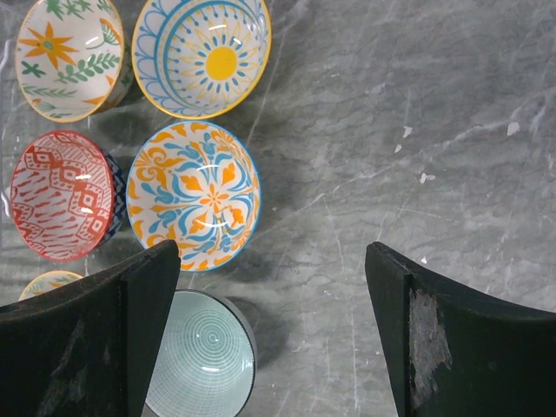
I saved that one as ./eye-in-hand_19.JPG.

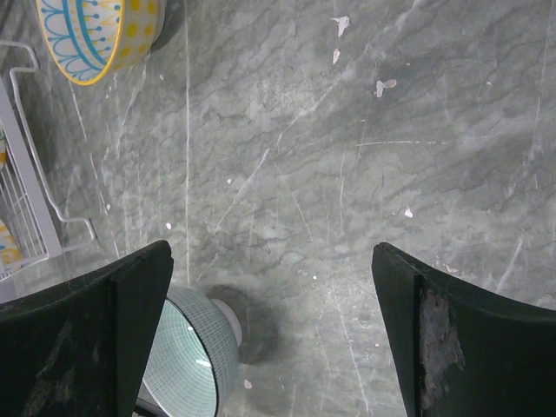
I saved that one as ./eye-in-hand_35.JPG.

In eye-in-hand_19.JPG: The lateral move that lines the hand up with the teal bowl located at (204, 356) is 0.07 m to the left.
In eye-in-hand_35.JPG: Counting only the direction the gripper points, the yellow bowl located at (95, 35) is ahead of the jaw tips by 0.21 m.
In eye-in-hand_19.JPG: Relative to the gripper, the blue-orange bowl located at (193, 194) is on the left.
